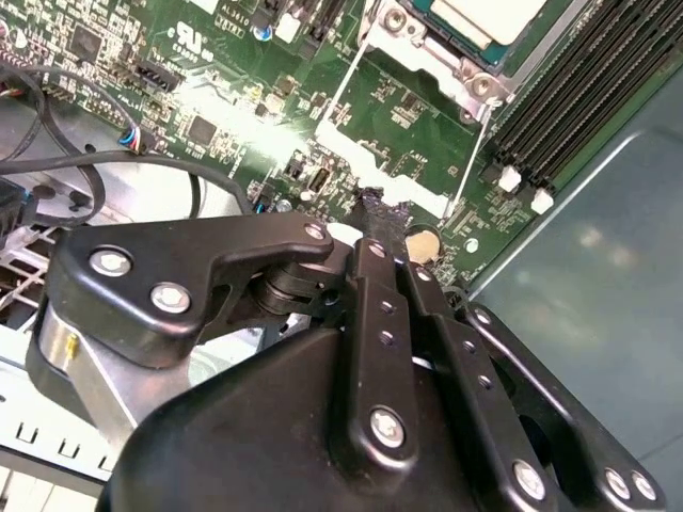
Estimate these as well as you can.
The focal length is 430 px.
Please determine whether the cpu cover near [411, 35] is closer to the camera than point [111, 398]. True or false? False
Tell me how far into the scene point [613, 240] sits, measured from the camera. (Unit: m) 0.196m
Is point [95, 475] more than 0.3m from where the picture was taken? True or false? False
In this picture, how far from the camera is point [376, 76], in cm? 18.5cm
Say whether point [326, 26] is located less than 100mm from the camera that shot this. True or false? False
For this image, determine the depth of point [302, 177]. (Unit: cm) 21.0cm
